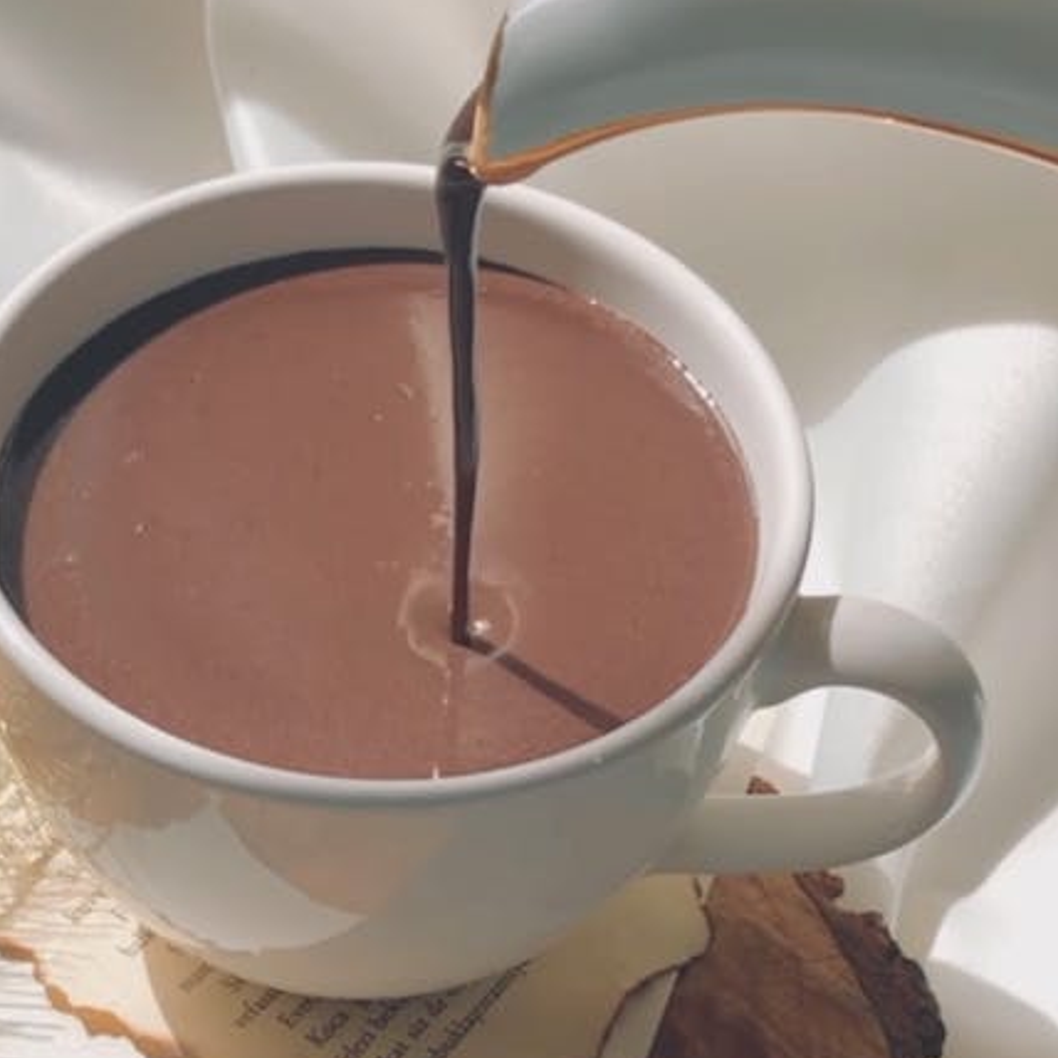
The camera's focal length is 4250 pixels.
From where this photo was taken, how far away is point (344, 554)? Answer in a sentence. -> The range from the camera to point (344, 554) is 488 mm.
Find the depth of the cup handle seen at (849, 809). Answer in a sentence. -> From the viewpoint of this photo, the cup handle seen at (849, 809) is 505 mm away.
Depth to the white ceramic cup seen at (431, 829), please. Answer in a sentence. -> Judging by eye, the white ceramic cup seen at (431, 829) is 455 mm from the camera.
Camera distance of the stream of pouring liquid seen at (463, 396)? Answer in a sentence. -> The stream of pouring liquid seen at (463, 396) has a depth from the camera of 489 mm.
what is distance of point (940, 320) to the camera
Answer in a sentence. -> Point (940, 320) is at a depth of 643 mm.
